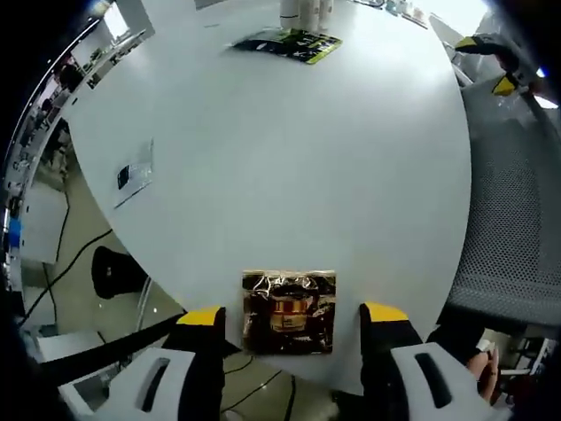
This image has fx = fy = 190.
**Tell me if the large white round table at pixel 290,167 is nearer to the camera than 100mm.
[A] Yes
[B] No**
[B] No

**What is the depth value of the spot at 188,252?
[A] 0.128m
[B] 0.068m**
[A] 0.128m

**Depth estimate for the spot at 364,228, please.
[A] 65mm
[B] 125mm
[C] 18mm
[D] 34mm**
[B] 125mm

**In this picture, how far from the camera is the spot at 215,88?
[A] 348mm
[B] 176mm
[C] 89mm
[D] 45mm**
[B] 176mm

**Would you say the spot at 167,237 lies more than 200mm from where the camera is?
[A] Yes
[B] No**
[B] No

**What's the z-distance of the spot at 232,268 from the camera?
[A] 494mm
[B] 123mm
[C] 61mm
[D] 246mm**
[B] 123mm

